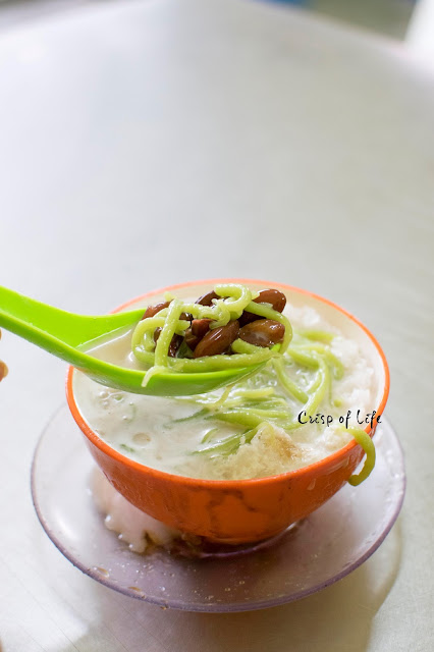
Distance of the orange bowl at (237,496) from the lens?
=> Approximately 14.3 inches.
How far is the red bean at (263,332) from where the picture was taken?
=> Approximately 15.6 inches.
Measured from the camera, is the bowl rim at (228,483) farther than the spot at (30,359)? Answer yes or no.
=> No.
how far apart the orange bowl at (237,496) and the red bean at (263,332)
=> Approximately 2.6 inches.
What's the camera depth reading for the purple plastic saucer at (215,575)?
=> Approximately 15.3 inches.
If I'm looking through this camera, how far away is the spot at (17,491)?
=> Approximately 17.3 inches.
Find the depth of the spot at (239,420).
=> Approximately 15.4 inches.
